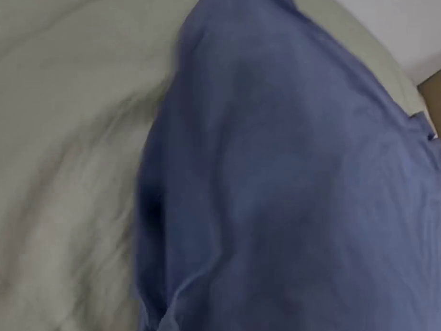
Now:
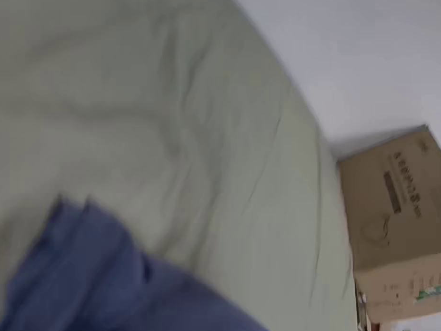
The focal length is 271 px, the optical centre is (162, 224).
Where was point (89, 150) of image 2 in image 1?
[143, 88]
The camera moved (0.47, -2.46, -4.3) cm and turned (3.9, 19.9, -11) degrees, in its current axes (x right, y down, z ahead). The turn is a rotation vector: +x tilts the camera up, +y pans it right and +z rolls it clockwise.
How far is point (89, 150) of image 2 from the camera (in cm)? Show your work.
Same point in image 1: (143, 88)
Lens distortion: too large to triangulate
Estimated depth ~ 19.3 cm
